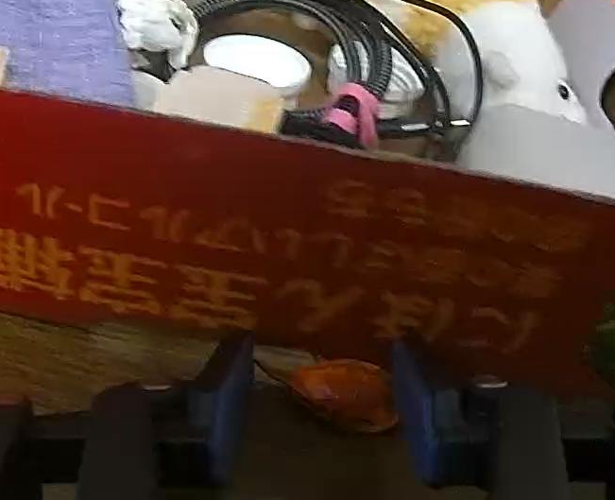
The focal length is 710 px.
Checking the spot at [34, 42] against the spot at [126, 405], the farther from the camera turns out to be the spot at [34, 42].
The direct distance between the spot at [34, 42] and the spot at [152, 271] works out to 10.5 centimeters.
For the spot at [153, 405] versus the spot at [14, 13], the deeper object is the spot at [14, 13].
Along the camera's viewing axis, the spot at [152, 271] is 15.2 centimeters out.
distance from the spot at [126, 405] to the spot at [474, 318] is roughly 9.5 centimeters
